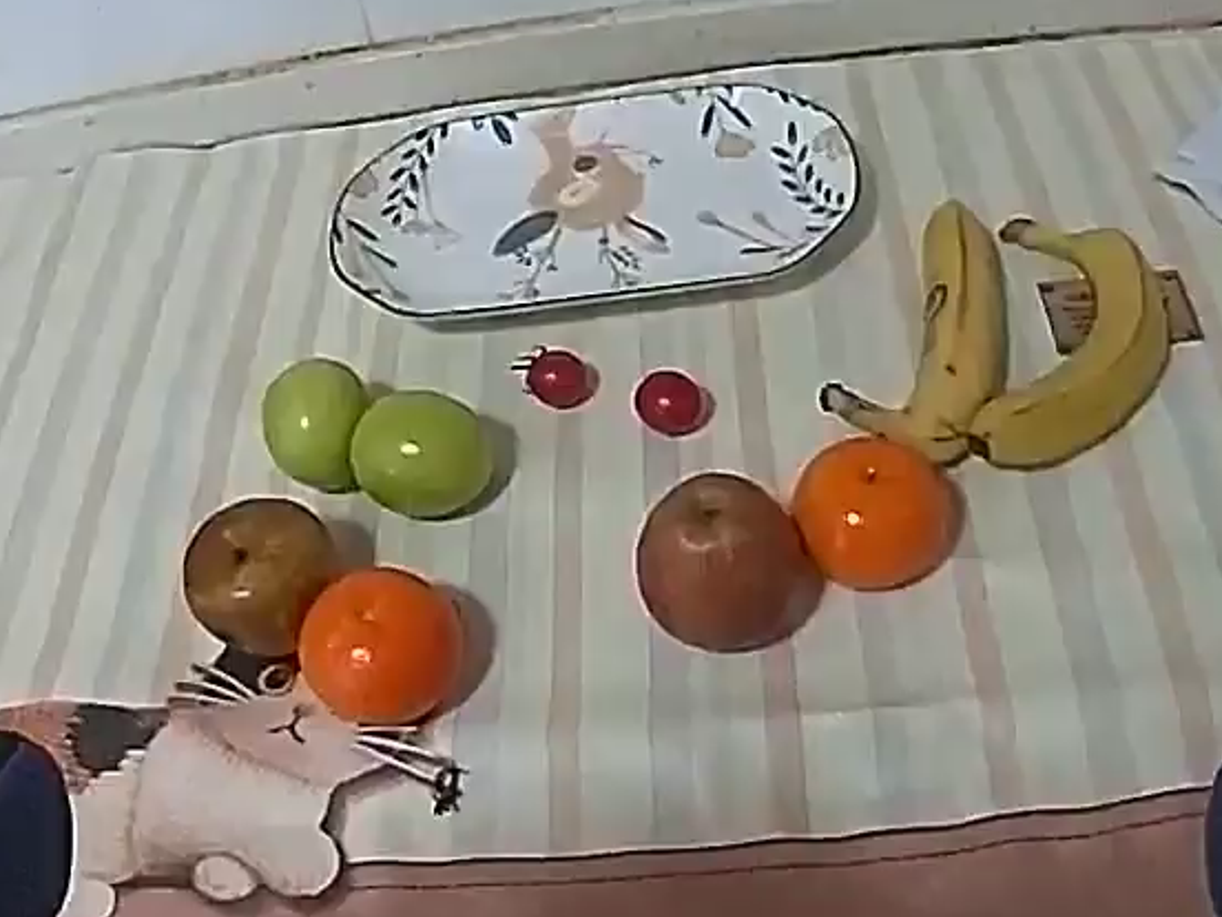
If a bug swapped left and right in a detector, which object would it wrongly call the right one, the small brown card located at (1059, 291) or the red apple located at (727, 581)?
the red apple
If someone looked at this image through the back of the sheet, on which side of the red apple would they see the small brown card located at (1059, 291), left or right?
left
